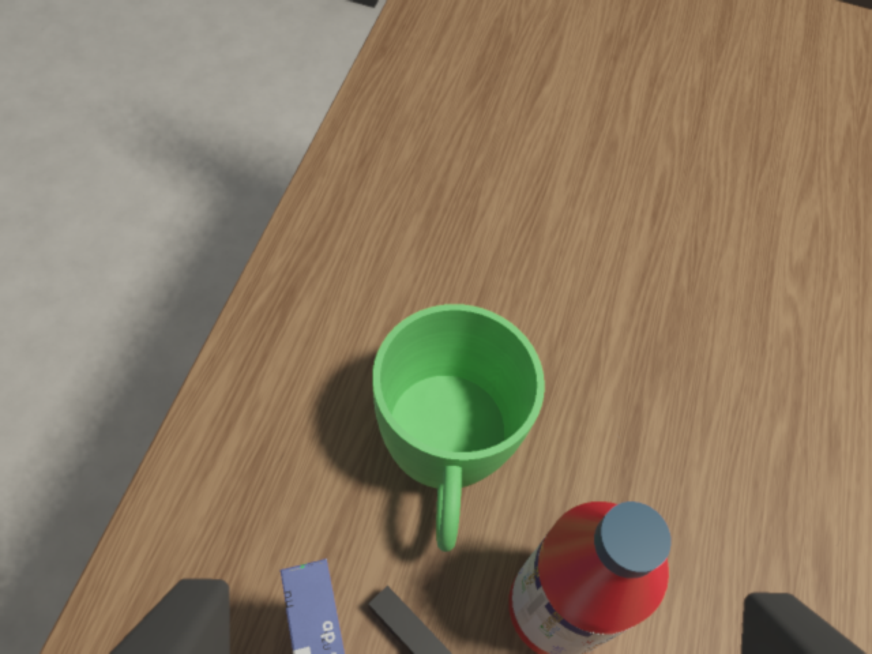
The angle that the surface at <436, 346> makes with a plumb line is 7°.
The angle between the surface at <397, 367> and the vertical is 6°.
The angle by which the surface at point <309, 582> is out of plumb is 90°.
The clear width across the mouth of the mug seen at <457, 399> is 90 millimeters.
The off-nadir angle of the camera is 30°.
